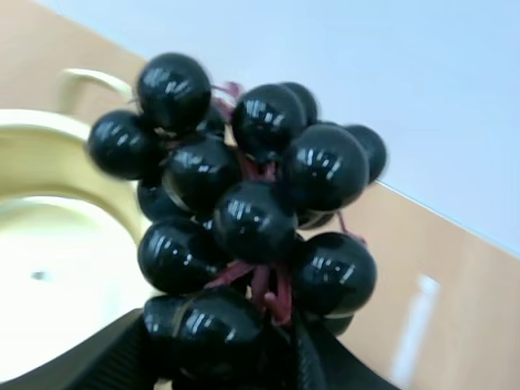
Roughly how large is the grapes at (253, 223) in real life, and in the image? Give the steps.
Real size ≈ 2.0 cm
Edge pixels: (214, 223), (296, 223)
Size in pixels = 296 − 214 = 82 px
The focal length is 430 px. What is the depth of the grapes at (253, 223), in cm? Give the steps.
Distance from the camera = focal length × real size ÷ size in pixels = 430 × 2.0 ÷ 82 = 10.5 cm
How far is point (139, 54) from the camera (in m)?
0.380
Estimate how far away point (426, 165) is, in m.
0.318
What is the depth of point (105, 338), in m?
0.096
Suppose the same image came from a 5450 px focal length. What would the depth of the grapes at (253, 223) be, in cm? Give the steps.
Distance from the camera = focal length × real size ÷ size in pixels = 5450 × 2.0 ÷ 82 = 132.9 cm
